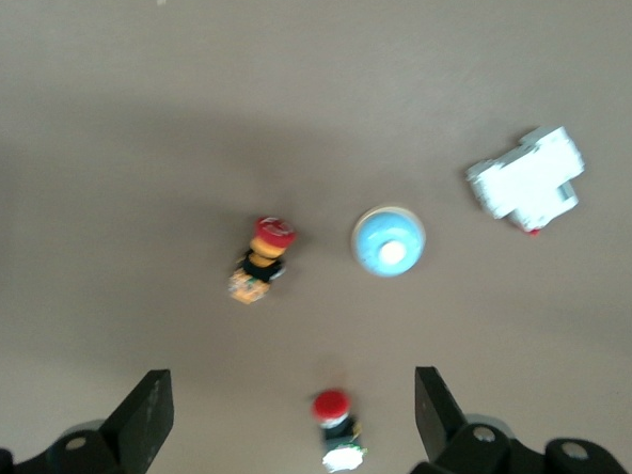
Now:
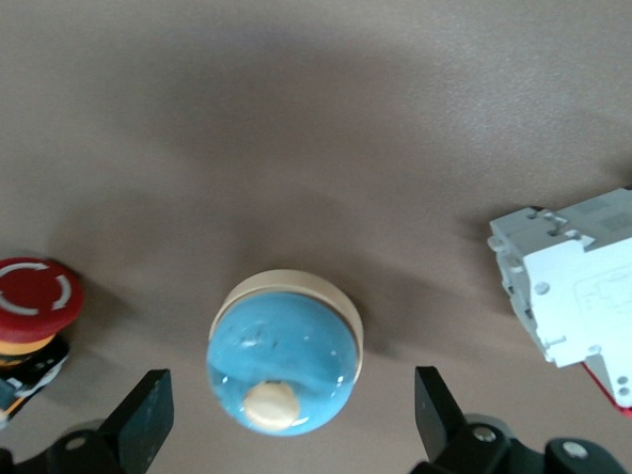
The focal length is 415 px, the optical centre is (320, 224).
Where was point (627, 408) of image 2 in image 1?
[529, 232]
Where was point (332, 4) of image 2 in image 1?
[392, 92]
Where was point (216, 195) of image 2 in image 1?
[349, 174]
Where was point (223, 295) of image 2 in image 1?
[353, 221]
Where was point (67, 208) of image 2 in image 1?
[281, 190]
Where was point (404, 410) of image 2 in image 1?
[443, 267]
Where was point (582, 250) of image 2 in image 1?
[500, 167]
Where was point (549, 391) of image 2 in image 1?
[508, 245]
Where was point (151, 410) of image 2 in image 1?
on the gripper
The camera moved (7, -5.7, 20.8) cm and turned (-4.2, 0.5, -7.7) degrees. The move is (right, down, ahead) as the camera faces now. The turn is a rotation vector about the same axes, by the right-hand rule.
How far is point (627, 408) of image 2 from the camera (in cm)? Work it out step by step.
Match in image 1: (529, 232)
Lens distortion: small
With the camera's turn undone = (529, 232) rotated by (4.2, -0.5, 7.7) degrees = (523, 229)
Shift in y = 229 - 408 = -179 px
Pixels from centre = 229 - 224 = 5 px
Depth = (focal length * move down - pixels from centre * move ahead) / shift = (415 * (-5.7) - 5 * 20.8) / (-179) = (-2365.5 - 104) / (-179) = -2469.5 / (-179) = 13.8 cm
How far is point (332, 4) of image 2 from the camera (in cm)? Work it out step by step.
Match in image 1: (392, 92)
Lens distortion: small
With the camera's turn undone = (392, 92) rotated by (4.2, -0.5, 7.7) degrees = (410, 69)
Shift in x = 410 - 332 = 78 px
Pixels from centre = 410 - 320 = 90 px
Depth = (focal length * move right - pixels from centre * move ahead) / shift = (415 * 7 - 90 * 20.8) / 78 = (2905 - 1872) / 78 = 1033 / 78 = 13.2 cm
